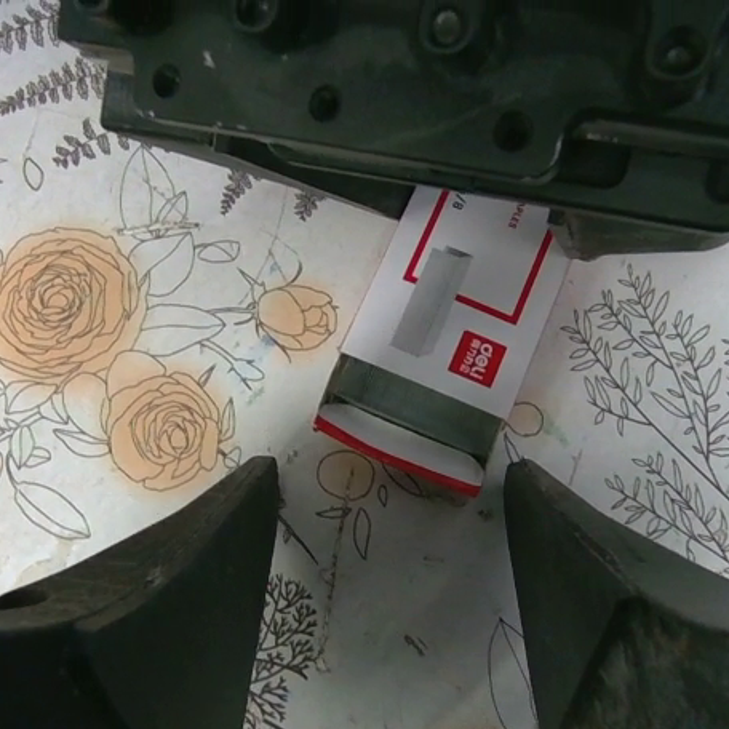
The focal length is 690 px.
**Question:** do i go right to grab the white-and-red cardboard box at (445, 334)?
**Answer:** Yes

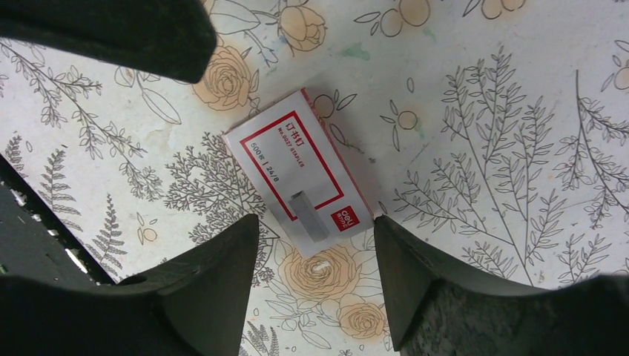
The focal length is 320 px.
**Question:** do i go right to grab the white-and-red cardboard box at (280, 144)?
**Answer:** No

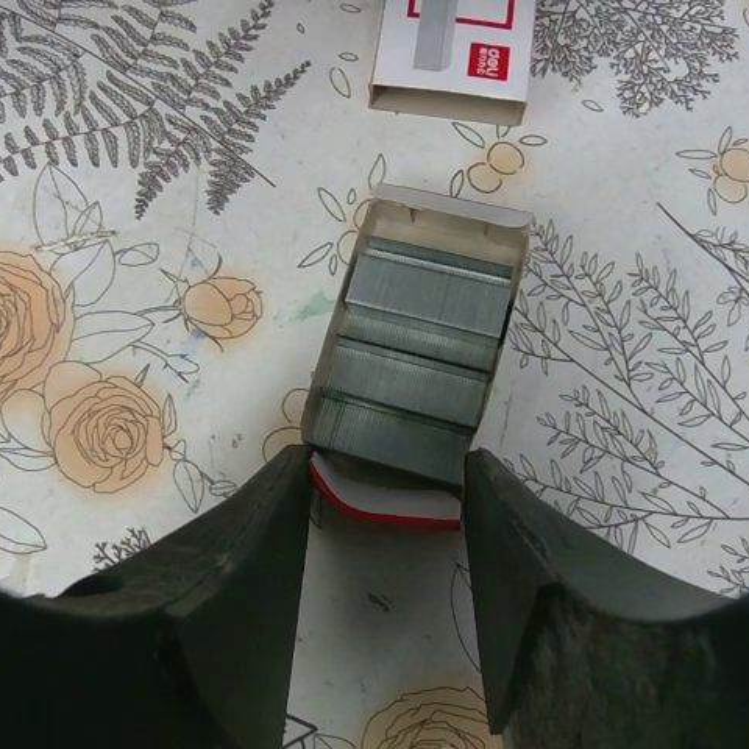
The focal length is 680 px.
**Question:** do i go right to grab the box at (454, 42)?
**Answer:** Yes

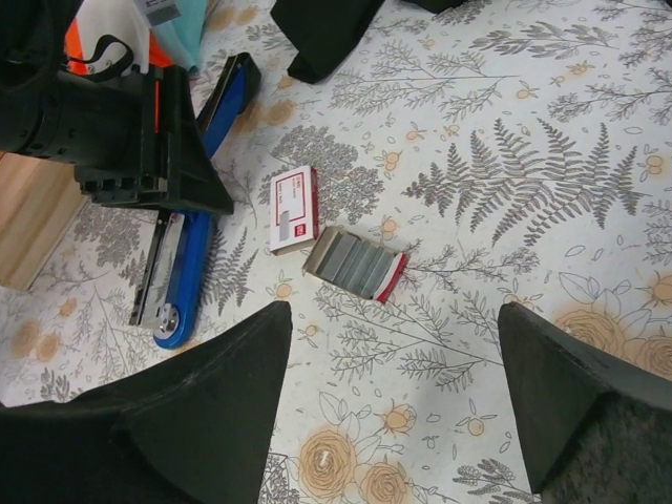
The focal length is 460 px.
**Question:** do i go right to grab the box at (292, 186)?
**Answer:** No

